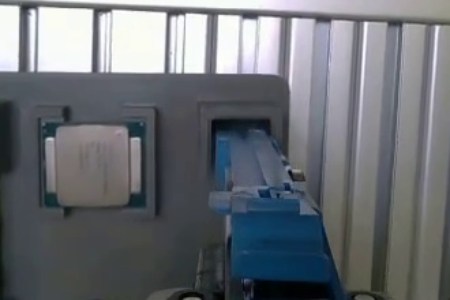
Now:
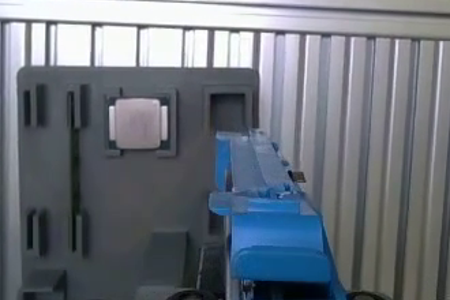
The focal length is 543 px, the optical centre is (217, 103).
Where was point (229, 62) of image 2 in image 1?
[241, 65]
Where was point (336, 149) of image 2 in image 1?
[408, 203]
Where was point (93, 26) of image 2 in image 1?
[23, 8]
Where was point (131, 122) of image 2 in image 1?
[82, 163]
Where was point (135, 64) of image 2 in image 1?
[91, 69]
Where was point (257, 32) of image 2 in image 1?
[285, 17]
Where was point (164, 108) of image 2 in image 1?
[135, 141]
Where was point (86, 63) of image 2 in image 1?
[13, 67]
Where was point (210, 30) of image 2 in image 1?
[211, 15]
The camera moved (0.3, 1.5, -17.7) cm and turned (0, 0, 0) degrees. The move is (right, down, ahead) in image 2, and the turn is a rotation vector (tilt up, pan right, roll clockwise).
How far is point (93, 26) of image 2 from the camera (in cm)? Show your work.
Match in image 1: (23, 8)
Lens distortion: small
Corrected for the turn = (23, 8) rotated by (0, 0, 0) degrees = (23, 8)
Shift in x = 23 - 93 = -70 px
Pixels from centre = 23 - 217 = -194 px
Depth = (focal length * move right - pixels from centre * move ahead) / shift = (543 * 0.3 - (-194) * (-17.7)) / (-70) = (162.9 - 3433.8) / (-70) = -3270.9 / (-70) = 46.7 cm
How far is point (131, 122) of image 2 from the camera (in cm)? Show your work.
Match in image 1: (82, 163)
Lens distortion: small
Corrected for the turn = (82, 163) rotated by (0, 0, 0) degrees = (82, 163)
Shift in x = 82 - 131 = -49 px
Pixels from centre = 82 - 217 = -135 px
Depth = (focal length * move right - pixels from centre * move ahead) / shift = (543 * 0.3 - (-135) * (-17.7)) / (-49) = (162.9 - 2389.5) / (-49) = -2226.6 / (-49) = 45.4 cm
